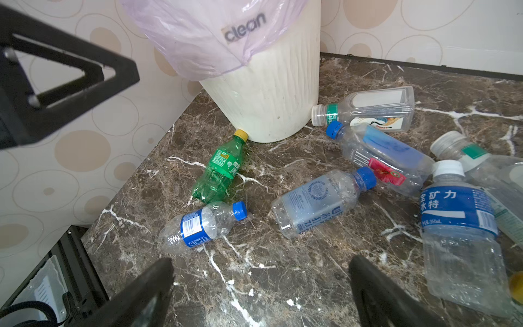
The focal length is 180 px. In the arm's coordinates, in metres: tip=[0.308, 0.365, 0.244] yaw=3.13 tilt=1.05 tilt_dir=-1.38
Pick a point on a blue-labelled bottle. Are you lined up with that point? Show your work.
Blue-labelled bottle: at (465, 275)
Going straight down, the gripper lands at: (307, 274)
Offset right in the picture ≈ 0.193 m
Offset up in the picture ≈ -0.003 m
Picture right, in the arm's axes = (cos(yaw), sin(yaw)) = (cos(3.13), sin(3.13)) = (-1.000, 0.012)
Picture up, in the arm's axes = (-sin(yaw), cos(yaw)) = (-0.012, -1.000)
Move = offset right × picture right + offset up × picture up = 0.193 × (-1.000, 0.012) + (-0.003) × (-0.012, -1.000) = (-0.193, 0.005) m
Goal = tip + move = (0.308, 0.365) + (-0.193, 0.005) = (0.115, 0.370) m
Length of the move = √((-0.193)² + 0.005²) = 0.193 m
Lined up (within 0.02 m)? 0.193 ≥ 0.02, so no
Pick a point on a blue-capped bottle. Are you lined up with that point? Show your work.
Blue-capped bottle: at (198, 227)
Going straight down, the gripper lands at: (307, 274)
Offset right in the picture ≈ -0.167 m
Offset up in the picture ≈ 0.066 m
Picture right, in the arm's axes = (cos(yaw), sin(yaw)) = (cos(3.13), sin(3.13)) = (-1.000, 0.012)
Picture up, in the arm's axes = (-sin(yaw), cos(yaw)) = (-0.012, -1.000)
Move = offset right × picture right + offset up × picture up = -0.167 × (-1.000, 0.012) + 0.066 × (-0.012, -1.000) = (0.166, -0.068) m
Goal = tip + move = (0.308, 0.365) + (0.166, -0.068) = (0.474, 0.297) m
Length of the move = √(0.166² + (-0.068)²) = 0.179 m
Lined up (within 0.02 m)? 0.179 ≥ 0.02, so no
